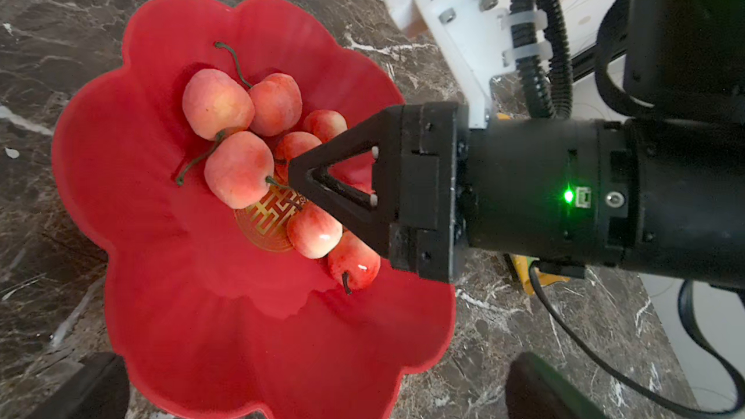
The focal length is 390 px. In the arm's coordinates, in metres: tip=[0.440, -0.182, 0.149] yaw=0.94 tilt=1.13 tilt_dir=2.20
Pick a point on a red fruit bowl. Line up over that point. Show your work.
Red fruit bowl: pixel (237, 331)
Where the gripper would land: (195, 392)
Gap right in the picture: about 0.029 m
Gap up in the picture: about 0.028 m
Picture right, in the arm's axes = (cos(yaw), sin(yaw)) = (cos(0.94), sin(0.94)) = (0.590, 0.808)
Picture up, in the arm's axes = (-sin(yaw), cos(yaw)) = (-0.808, 0.590)
Move = gap right * picture right + gap up * picture up = 0.029 * (0.590, 0.808) + 0.028 * (-0.808, 0.590) = (-0.006, 0.040) m
Goal = tip + move = (0.440, -0.182) + (-0.006, 0.040) = (0.434, -0.142) m
Distance to move = sqrt((-0.006)^2 + 0.040^2) = 0.040 m
Already lined up (within 0.02 m)? 0.040 >= 0.02, so no
